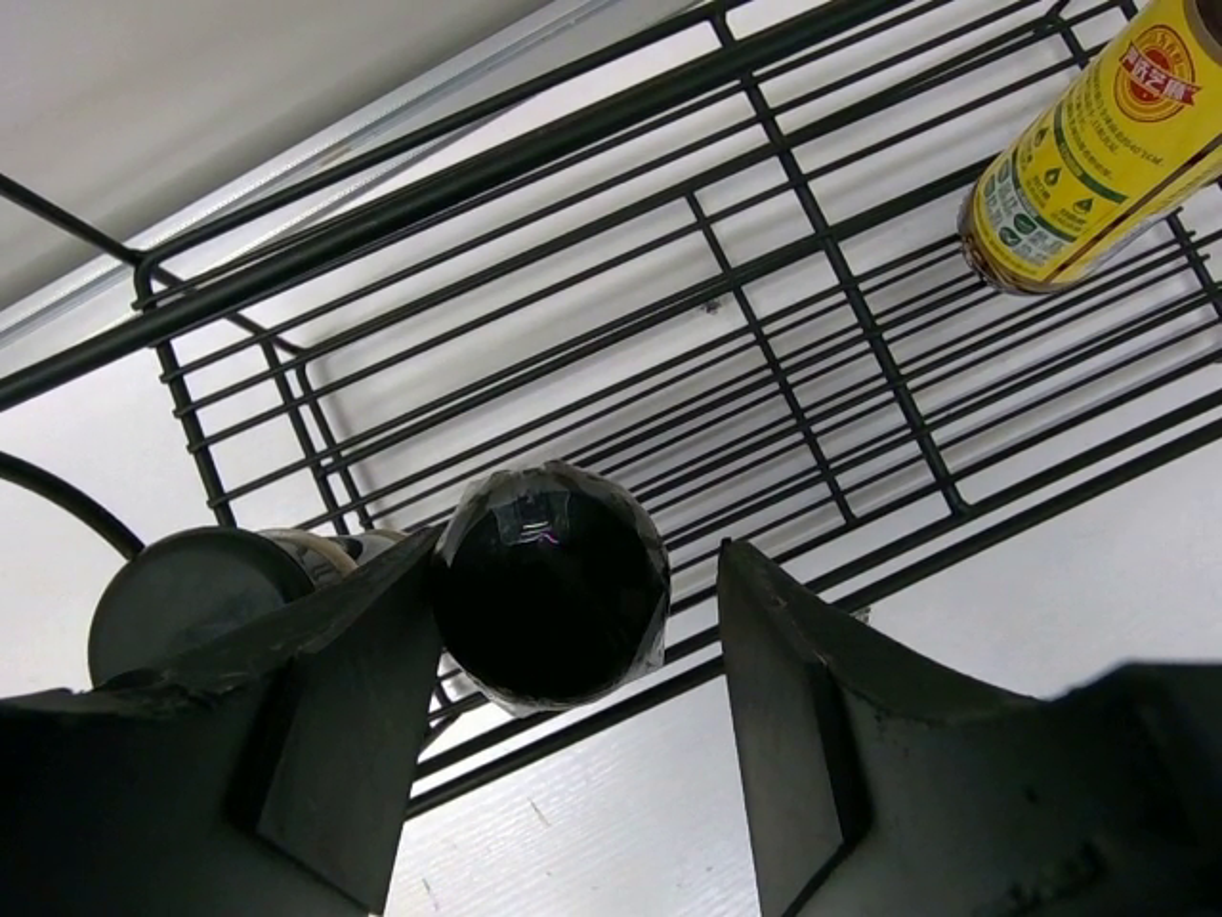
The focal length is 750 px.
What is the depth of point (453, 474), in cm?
37.7
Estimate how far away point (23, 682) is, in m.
0.372
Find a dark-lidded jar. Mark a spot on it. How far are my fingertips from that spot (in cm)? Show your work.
Where the fingertips would meet: at (580, 549), depth ≈ 14.9 cm
Dark-lidded jar: at (550, 583), depth ≈ 12.1 cm
Forward = object depth - fingertip depth = 12.1 - 14.9 = -2.8 cm
Right of the fingertips ≈ -0.4 cm
Down from the fingertips ≈ 0.2 cm
Distance = √(forward² + right² + down²) = √((-2.8)² + (-0.4)² + 0.2²) = 2.8 cm
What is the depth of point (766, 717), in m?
0.098
